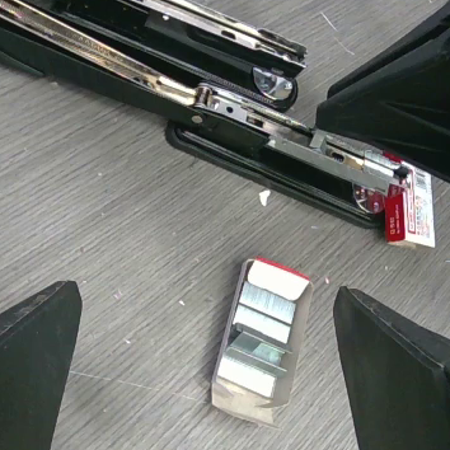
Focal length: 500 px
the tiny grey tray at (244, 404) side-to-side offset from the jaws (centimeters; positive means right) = 1.8
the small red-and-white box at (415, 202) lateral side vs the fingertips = right
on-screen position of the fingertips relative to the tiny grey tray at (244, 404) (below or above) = above
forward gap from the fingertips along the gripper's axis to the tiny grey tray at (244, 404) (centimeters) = 1.1
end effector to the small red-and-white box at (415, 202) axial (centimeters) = 13.6
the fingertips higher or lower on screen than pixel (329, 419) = higher
